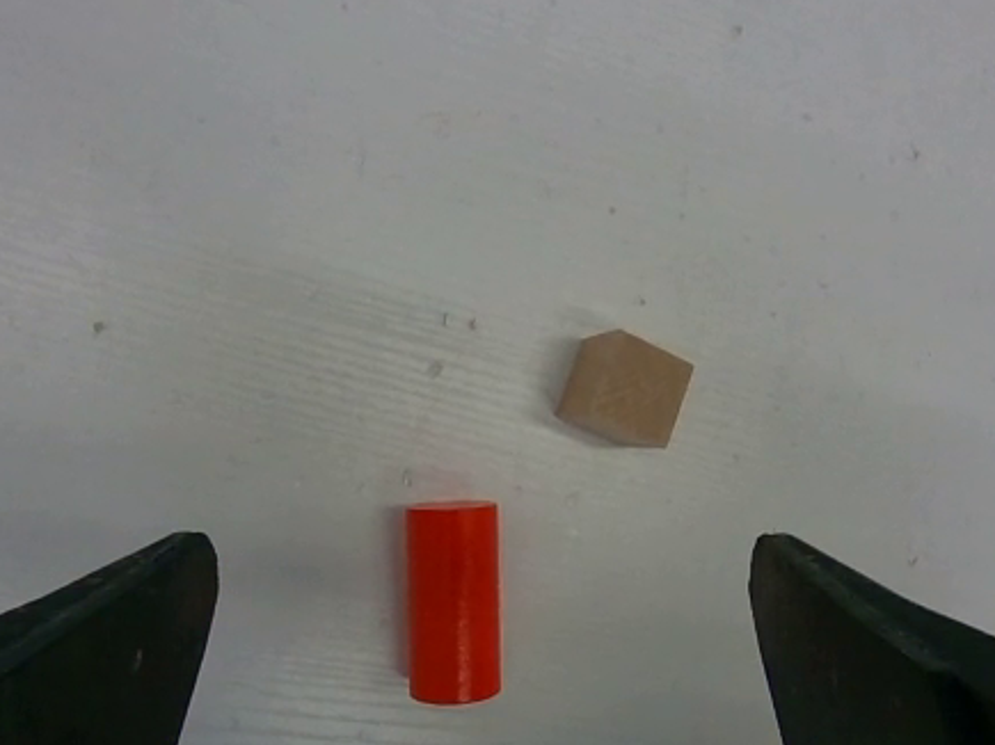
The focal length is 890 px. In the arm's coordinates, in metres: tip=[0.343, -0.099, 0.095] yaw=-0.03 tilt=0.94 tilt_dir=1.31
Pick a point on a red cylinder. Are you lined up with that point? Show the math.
Red cylinder: at (456, 602)
Going straight down, the gripper lands at: (380, 563)
Offset right in the picture: about 0.016 m
Offset up in the picture: about -0.010 m
Picture right, in the arm's axes = (cos(yaw), sin(yaw)) = (cos(-0.03), sin(-0.03)) = (1.000, -0.030)
Picture up, in the arm's axes = (-sin(yaw), cos(yaw)) = (0.030, 1.000)
Move = offset right * picture right + offset up * picture up = 0.016 * (1.000, -0.030) + (-0.010) * (0.030, 1.000) = (0.016, -0.010) m
Target = tip + move = (0.343, -0.099) + (0.016, -0.010) = (0.359, -0.109) m
Length of the move = sqrt(0.016^2 + (-0.010)^2) = 0.019 m
Lined up (within 0.02 m)? 0.019 < 0.02, so yes
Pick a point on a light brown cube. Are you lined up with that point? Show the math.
Light brown cube: at (623, 389)
Going straight down, the gripper lands at: (380, 563)
Offset right in the picture: about 0.060 m
Offset up in the picture: about 0.046 m
Picture right, in the arm's axes = (cos(yaw), sin(yaw)) = (cos(-0.03), sin(-0.03)) = (1.000, -0.030)
Picture up, in the arm's axes = (-sin(yaw), cos(yaw)) = (0.030, 1.000)
Move = offset right * picture right + offset up * picture up = 0.060 * (1.000, -0.030) + 0.046 * (0.030, 1.000) = (0.061, 0.044) m
Target = tip + move = (0.343, -0.099) + (0.061, 0.044) = (0.404, -0.055) m
Length of the move = sqrt(0.061^2 + 0.044^2) = 0.075 m
Lined up (within 0.02 m)? 0.075 >= 0.02, so no
